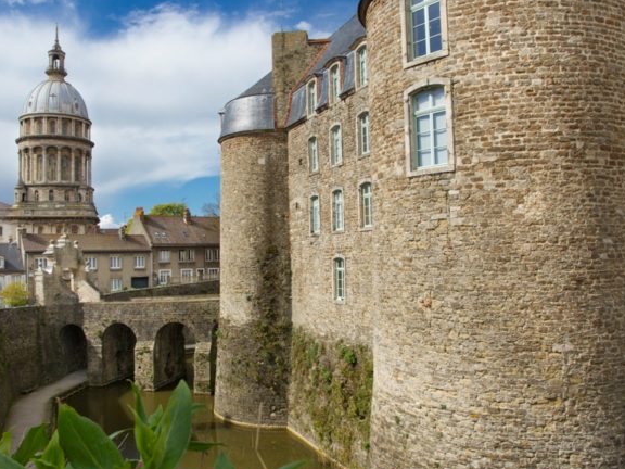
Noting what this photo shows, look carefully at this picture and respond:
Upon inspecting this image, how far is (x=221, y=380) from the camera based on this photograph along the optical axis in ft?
57.8

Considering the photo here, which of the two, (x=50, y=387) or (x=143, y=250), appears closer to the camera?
(x=50, y=387)

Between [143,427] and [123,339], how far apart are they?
24551 millimetres

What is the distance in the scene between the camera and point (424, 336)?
7.54 metres

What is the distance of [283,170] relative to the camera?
16889 mm

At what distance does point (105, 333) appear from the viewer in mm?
22704

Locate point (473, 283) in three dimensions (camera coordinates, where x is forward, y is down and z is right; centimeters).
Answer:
(715, 62, 201)

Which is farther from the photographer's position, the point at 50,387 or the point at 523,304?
the point at 50,387

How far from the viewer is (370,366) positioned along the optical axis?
1256cm

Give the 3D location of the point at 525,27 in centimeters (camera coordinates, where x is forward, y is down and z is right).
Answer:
(703, -253, 260)

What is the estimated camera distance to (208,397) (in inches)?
797

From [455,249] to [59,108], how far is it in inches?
2011

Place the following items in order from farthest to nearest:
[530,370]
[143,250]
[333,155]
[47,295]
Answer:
[143,250], [47,295], [333,155], [530,370]

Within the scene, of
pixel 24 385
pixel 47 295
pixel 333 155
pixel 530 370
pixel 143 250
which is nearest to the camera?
pixel 530 370

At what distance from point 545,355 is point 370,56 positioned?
4967mm

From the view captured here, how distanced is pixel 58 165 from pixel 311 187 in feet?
137

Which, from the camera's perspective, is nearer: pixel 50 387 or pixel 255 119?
pixel 255 119

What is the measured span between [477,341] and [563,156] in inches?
97.6

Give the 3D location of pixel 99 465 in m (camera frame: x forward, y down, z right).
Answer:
(1.34, 0.57, -0.52)

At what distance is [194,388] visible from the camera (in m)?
20.8

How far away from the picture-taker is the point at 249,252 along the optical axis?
1677 cm

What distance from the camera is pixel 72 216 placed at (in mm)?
49469

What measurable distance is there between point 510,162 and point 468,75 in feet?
4.06
